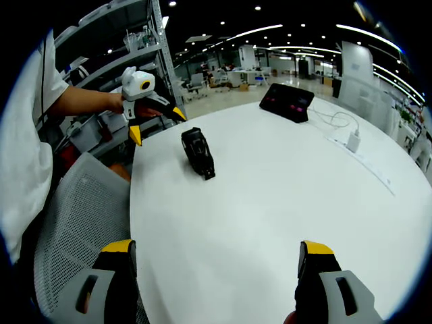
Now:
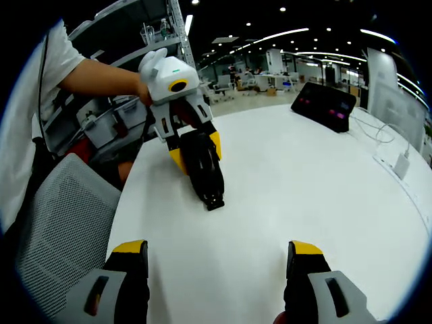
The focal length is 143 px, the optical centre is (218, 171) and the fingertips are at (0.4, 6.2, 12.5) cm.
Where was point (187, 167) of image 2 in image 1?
[189, 155]
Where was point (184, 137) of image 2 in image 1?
[184, 134]
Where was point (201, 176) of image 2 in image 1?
[200, 160]
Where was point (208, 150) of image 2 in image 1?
[203, 141]
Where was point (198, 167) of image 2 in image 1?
[198, 152]
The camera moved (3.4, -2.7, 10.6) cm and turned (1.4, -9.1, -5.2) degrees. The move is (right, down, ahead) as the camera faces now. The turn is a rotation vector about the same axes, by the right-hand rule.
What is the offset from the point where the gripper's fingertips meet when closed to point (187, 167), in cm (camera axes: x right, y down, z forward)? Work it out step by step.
In image 1: (189, 155)
Lens distortion: small
Without the rotation = (189, 155) rotated by (-1.4, 9.1, 5.2) degrees = (213, 157)
Disparity in x = 213 - 187 = 26 px
Pixels from centre = 213 - 218 = -5 px
Depth = (focal length · move right - pixels from centre · move ahead) / disparity = (143 · 3.4 - (-5) · 10.6) / 26 = (486.2 - (-53)) / 26 = 539.2 / 26 = 20.7 cm
Right of the camera = (x - centre x) · depth / focal length = (187 - 218) · 20.7 / 143 = -4.5 cm
Down from the camera = (y - centre y) · depth / focal length = (167 - 171) · 20.7 / 143 = -0.6 cm
From the fingertips = (right, down, depth) - fingertips = (-4.5, -0.6, 20.7) - (0.4, 6.2, 12.5) = (-4.9, -6.8, 8.2) cm
Between the fingers? no
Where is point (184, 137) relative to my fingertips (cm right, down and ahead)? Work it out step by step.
In image 1: (184, 134)
Lens distortion: small
Without the rotation = (184, 134) rotated by (-1.4, 9.1, 5.2) degrees = (211, 137)
Disparity in x = 211 - 184 = 27 px
Pixels from centre = 211 - 218 = -7 px
Depth = (focal length · move right - pixels from centre · move ahead) / disparity = (143 · 3.4 - (-7) · 10.6) / 27 = (486.2 - (-74.2)) / 27 = 560.4 / 27 = 20.8 cm
Right of the camera ≈ -5.0 cm
Down from the camera ≈ -5.1 cm
From the fingertips = (right, down, depth) - fingertips = (-5.0, -5.1, 20.8) - (0.4, 6.2, 12.5) = (-5.4, -11.3, 8.3) cm
Between the fingers? no
